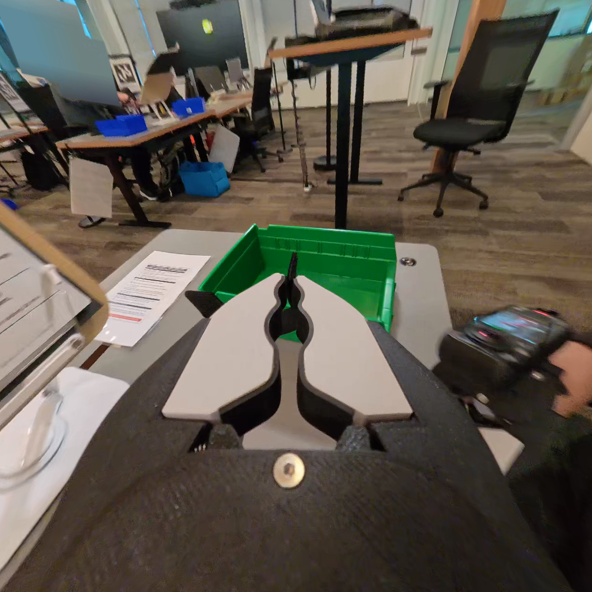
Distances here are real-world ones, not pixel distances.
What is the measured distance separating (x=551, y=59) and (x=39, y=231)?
7217mm

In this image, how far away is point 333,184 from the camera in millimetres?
2705

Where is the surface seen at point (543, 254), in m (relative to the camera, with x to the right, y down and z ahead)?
(1.546, -0.264, 1.607)

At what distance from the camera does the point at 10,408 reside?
0.237 metres

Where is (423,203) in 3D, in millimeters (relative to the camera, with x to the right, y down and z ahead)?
(1118, -812, 2239)

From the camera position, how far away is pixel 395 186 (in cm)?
253.7

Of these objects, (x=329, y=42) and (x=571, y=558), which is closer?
(x=571, y=558)

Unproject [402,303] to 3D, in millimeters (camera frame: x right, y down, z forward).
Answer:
(198, 13, 476)

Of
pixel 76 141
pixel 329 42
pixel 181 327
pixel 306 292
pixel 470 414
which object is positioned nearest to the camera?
pixel 306 292

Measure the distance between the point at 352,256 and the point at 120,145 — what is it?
2.116m

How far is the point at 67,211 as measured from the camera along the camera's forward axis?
2.898 metres

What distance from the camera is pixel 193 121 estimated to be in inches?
89.73

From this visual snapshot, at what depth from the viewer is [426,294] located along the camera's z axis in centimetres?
48.6

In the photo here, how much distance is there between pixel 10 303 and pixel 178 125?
2.452m

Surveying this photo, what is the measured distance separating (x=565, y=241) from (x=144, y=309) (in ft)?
7.857

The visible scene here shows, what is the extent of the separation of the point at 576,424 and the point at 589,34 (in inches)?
249.32

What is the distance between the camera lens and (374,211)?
2210 mm

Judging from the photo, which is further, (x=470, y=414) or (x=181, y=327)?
(x=181, y=327)

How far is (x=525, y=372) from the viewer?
6.39 inches

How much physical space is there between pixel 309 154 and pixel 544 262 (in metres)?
2.991

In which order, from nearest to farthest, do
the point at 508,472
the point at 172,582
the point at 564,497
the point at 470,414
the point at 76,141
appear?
the point at 172,582, the point at 508,472, the point at 470,414, the point at 564,497, the point at 76,141

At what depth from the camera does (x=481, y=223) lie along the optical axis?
191.9cm

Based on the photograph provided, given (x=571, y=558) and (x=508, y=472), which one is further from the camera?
(x=571, y=558)
